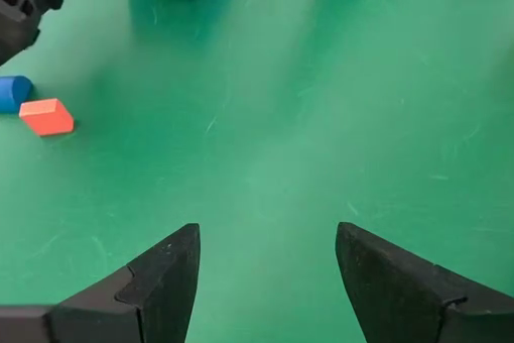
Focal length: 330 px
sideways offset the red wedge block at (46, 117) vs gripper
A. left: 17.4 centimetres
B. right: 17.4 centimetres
A
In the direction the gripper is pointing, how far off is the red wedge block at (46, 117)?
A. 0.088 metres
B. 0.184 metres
B
